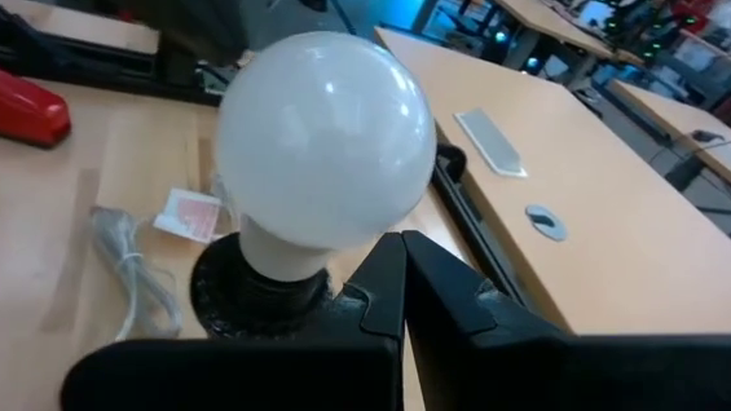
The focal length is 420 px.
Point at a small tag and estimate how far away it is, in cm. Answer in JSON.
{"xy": [188, 217], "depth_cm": 40.6}
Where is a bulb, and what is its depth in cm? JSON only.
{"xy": [326, 145], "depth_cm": 9.6}
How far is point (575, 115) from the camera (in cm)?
122.2
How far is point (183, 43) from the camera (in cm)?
12.4
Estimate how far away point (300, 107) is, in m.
0.097
